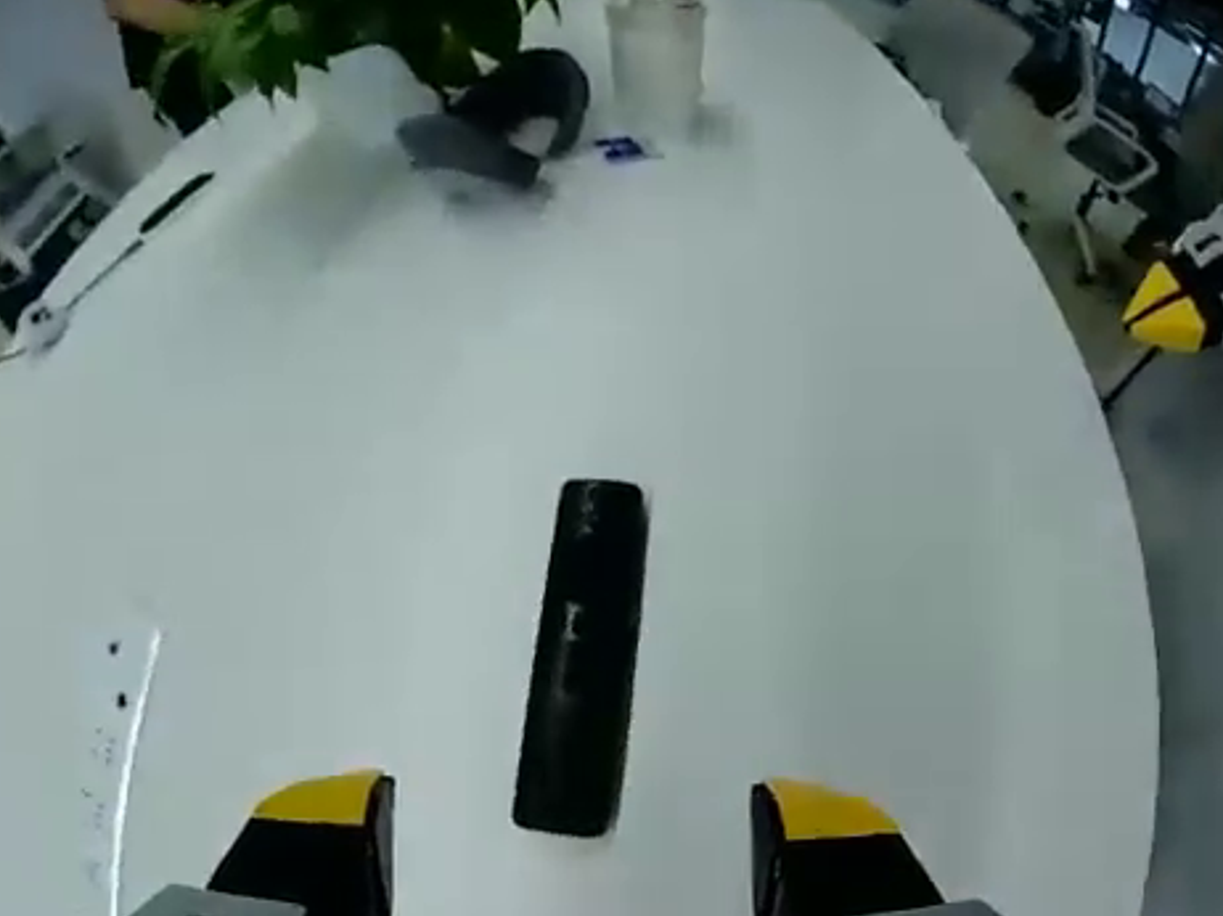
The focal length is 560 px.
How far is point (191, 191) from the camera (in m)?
0.489
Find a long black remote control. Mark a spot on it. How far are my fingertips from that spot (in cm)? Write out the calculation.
Where the fingertips would meet: pixel (568, 715), depth ≈ 12.4 cm
Long black remote control: pixel (570, 769), depth ≈ 20.2 cm
Ahead = object depth − fingertip depth = 20.2 − 12.4 = 7.8 cm
Right of the fingertips ≈ -0.1 cm
Down from the fingertips ≈ 5.5 cm
Total distance = √(ahead² + right² + down²) = √(7.8² + (-0.1)² + 5.5²) = 9.5 cm
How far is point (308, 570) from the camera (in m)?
0.259
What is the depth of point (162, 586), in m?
0.260
